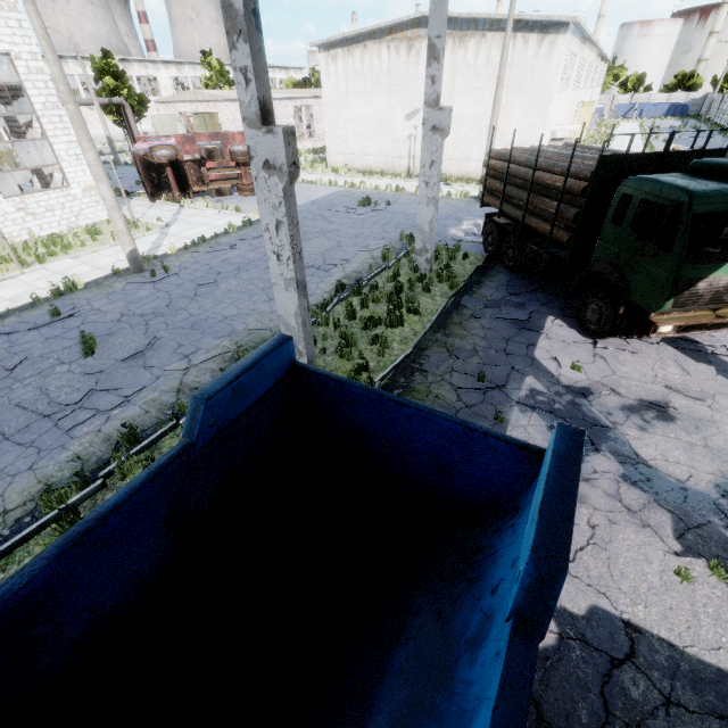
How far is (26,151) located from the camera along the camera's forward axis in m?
20.2

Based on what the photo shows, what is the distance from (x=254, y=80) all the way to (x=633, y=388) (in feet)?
29.4

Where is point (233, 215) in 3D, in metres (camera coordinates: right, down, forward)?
(-7.13, -8.13, 19.94)

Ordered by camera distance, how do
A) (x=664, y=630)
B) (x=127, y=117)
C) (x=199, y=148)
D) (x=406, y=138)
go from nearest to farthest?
(x=664, y=630)
(x=199, y=148)
(x=406, y=138)
(x=127, y=117)

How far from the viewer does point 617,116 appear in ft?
227

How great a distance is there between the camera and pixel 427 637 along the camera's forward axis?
2.75 meters

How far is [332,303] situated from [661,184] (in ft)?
26.2

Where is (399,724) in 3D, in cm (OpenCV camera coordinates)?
(23, 234, 236)

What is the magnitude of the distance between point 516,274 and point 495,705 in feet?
42.0

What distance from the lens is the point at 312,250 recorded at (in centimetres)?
1517

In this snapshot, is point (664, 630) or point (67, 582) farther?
point (664, 630)

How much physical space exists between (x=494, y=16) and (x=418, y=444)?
27014 millimetres

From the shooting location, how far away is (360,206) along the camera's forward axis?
2072 cm

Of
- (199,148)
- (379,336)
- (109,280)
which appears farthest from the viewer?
(199,148)

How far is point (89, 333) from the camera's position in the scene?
383 inches

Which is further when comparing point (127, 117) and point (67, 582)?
point (127, 117)

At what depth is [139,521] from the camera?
8.87 feet

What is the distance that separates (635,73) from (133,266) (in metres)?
100

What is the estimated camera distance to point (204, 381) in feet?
27.5

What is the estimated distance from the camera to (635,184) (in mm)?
7602

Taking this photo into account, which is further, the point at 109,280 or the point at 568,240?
the point at 109,280

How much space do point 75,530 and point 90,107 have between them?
70.2m

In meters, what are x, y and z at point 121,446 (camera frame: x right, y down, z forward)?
(-4.58, 1.56, 6.87)
